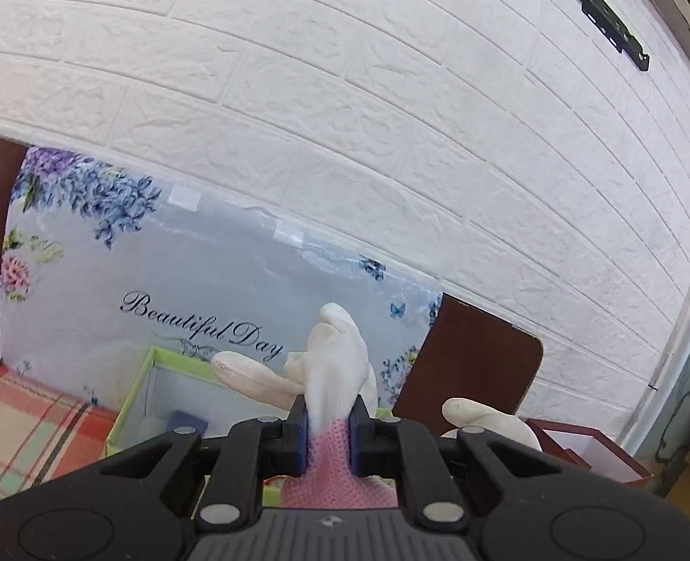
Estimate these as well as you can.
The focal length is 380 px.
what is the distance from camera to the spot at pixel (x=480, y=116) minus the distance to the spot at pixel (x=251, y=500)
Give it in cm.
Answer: Approx. 33.9 cm.
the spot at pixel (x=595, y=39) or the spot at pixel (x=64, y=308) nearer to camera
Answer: The spot at pixel (x=64, y=308).
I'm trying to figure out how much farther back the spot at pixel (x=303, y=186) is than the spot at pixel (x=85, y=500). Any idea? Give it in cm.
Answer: Approx. 32.4 cm.
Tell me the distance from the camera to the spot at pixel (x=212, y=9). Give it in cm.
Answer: Approx. 29.9 cm.
